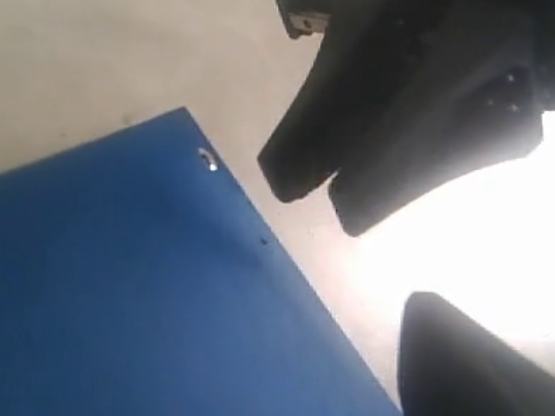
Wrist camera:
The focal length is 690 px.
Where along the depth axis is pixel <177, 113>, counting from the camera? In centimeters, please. 24.0 centimeters
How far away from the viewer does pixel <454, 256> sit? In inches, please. 14.0 inches
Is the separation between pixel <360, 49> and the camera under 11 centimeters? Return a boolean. False
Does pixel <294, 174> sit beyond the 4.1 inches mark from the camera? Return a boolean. True
